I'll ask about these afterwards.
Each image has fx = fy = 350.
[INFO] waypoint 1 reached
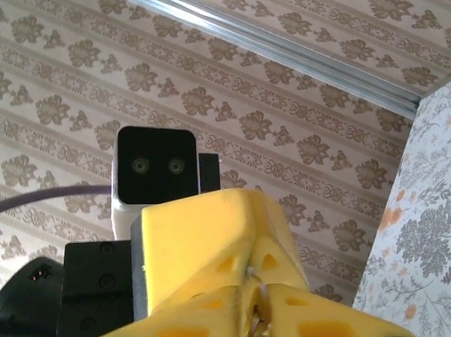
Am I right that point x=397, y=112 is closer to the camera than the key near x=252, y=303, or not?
no

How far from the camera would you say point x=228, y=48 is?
783 mm from the camera.

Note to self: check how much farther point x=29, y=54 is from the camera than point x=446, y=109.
Depth difference is 244 mm.

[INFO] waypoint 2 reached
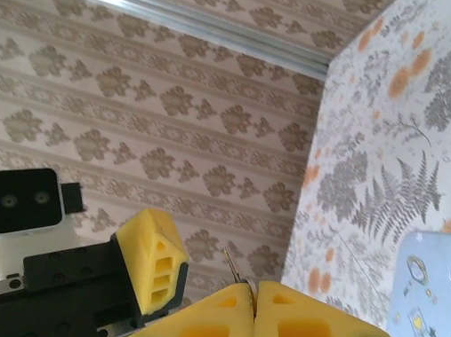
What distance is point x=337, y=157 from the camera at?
Depth: 553 mm.

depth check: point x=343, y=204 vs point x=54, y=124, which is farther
Point x=54, y=124, I'd say.

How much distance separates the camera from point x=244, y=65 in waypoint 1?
Roughly 776 mm from the viewpoint.

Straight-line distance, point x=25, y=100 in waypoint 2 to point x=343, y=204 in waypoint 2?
646 mm

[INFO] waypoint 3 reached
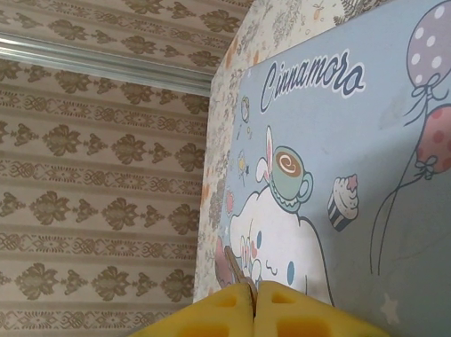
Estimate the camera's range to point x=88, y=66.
Estimated at 770 mm.

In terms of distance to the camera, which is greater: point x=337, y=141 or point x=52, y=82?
It's point x=52, y=82.

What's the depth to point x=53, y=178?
It's roughly 731 mm from the lens.

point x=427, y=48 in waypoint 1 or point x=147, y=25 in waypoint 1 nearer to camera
Point x=427, y=48 in waypoint 1 is the nearer one.

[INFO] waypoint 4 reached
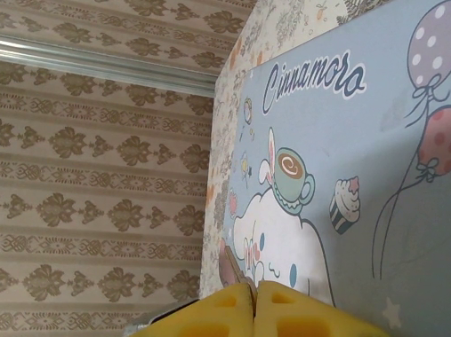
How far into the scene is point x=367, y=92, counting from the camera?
The depth is 86 mm.

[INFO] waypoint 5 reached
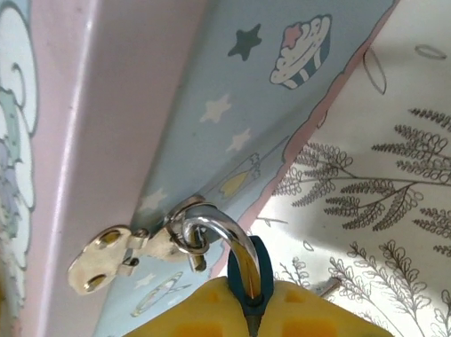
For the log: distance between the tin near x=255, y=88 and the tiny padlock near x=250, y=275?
Just about 44 mm.

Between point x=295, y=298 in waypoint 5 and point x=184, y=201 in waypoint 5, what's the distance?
About 34 mm, straight-line.

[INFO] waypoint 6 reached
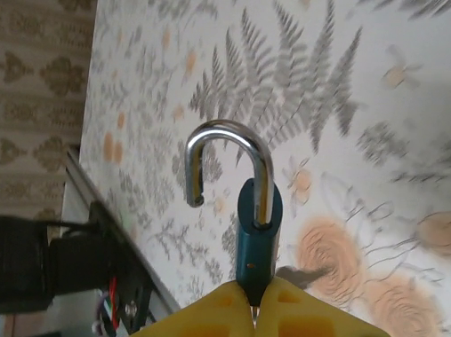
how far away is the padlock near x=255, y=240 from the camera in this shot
Looks like 83 mm.

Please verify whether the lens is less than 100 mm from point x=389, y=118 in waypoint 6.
no

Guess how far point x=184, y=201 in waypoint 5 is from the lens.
The camera is 83 mm from point x=184, y=201 in waypoint 5.

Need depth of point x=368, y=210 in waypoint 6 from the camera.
The depth is 148 mm.

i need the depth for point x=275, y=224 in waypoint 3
About 128 mm.

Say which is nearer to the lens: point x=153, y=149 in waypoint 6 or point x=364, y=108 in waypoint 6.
Closer: point x=364, y=108 in waypoint 6

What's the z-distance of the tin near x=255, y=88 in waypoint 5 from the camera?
The tin near x=255, y=88 in waypoint 5 sits about 69 mm away.

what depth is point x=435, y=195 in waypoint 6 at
125 mm from the camera.

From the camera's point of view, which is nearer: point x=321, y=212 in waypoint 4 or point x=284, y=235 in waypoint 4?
I'd say point x=321, y=212 in waypoint 4.

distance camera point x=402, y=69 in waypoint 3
Maybe 75 mm.

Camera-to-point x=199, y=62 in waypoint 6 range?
Roughly 272 mm from the viewpoint.

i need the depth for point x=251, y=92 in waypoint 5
Somewhere near 70 mm.

